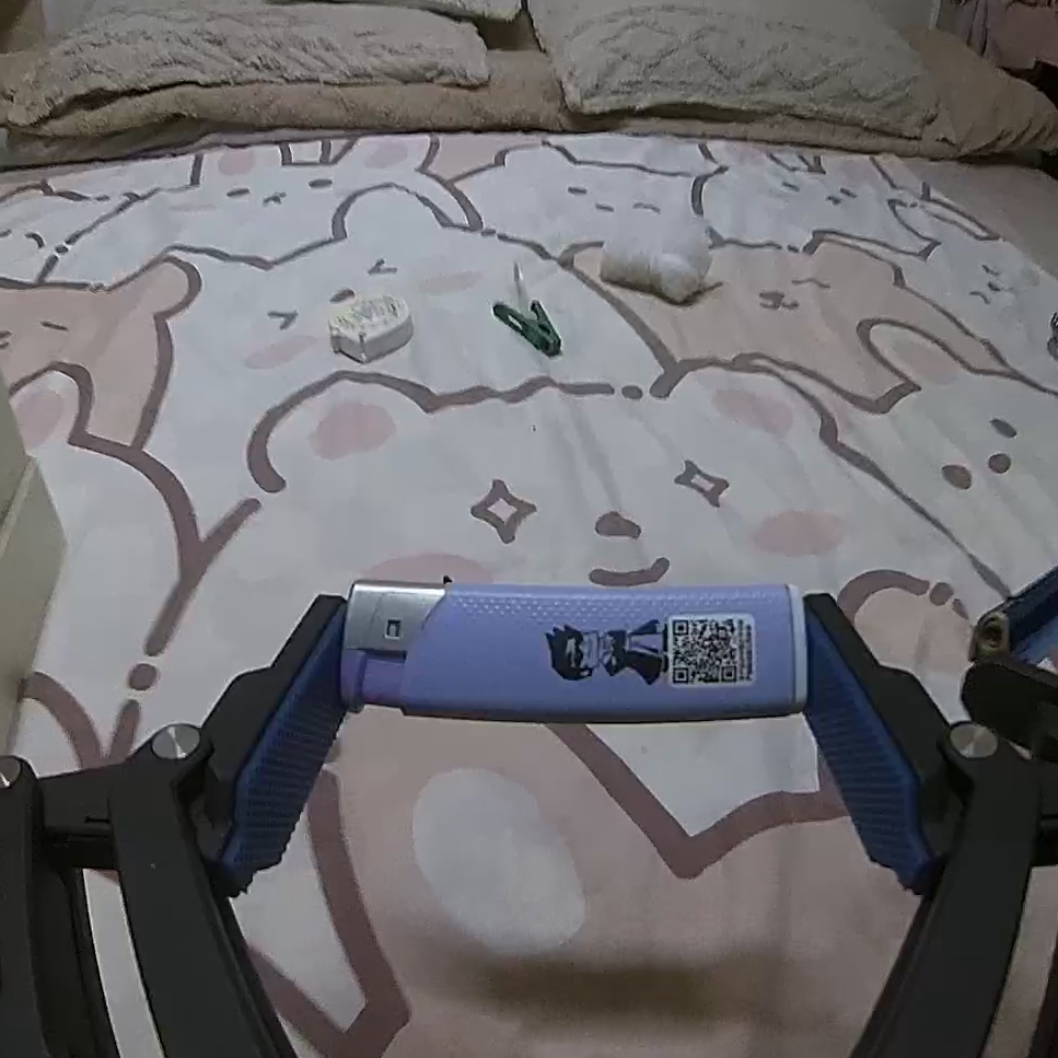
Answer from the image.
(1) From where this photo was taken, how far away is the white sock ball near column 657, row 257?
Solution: 18.5 in
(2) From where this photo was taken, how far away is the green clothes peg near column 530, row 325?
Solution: 16.0 in
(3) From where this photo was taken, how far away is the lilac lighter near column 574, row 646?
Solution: 4.2 in
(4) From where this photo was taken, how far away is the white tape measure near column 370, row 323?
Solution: 15.2 in
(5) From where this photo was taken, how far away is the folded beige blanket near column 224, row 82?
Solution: 27.2 in
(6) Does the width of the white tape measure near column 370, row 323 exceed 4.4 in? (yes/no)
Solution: no
